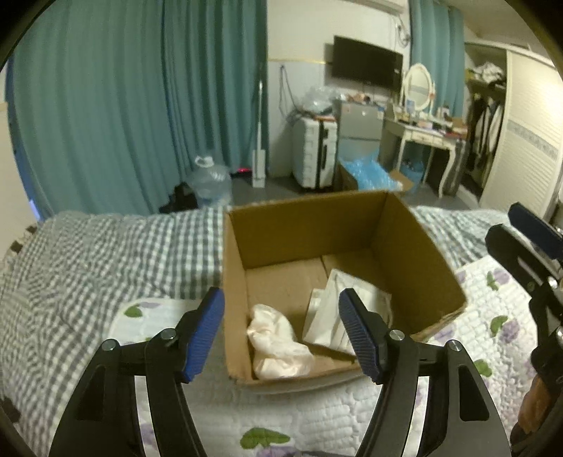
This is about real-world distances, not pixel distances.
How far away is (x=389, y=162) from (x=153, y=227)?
2.105 m

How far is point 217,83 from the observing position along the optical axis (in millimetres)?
1541

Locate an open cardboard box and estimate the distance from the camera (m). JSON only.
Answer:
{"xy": [415, 246], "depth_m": 0.222}

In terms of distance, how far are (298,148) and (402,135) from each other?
938 mm

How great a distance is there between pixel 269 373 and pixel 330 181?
5.769 feet

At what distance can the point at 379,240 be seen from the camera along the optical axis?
30.4cm

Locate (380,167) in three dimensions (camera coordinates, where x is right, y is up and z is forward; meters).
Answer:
(0.712, 0.487, 1.367)

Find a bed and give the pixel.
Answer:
(88, 253)

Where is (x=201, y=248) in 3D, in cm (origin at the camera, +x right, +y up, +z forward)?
(-13.3, -2.0, 35.7)

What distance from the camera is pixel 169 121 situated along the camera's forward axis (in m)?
1.590

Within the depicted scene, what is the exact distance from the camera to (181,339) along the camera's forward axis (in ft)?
0.226

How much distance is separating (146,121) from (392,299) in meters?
1.762

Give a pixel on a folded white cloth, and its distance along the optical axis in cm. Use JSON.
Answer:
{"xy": [331, 316], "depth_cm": 21.6}

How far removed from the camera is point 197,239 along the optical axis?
0.370 metres

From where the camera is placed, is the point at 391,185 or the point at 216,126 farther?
the point at 216,126

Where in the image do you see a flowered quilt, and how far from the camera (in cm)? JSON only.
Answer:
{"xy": [317, 415], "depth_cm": 17.8}

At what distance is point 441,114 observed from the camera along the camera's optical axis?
1.596 m

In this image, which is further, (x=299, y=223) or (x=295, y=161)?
(x=295, y=161)

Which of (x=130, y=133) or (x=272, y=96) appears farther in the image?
(x=272, y=96)

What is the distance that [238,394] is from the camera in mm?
196

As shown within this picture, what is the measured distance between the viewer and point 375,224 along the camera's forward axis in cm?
30.2
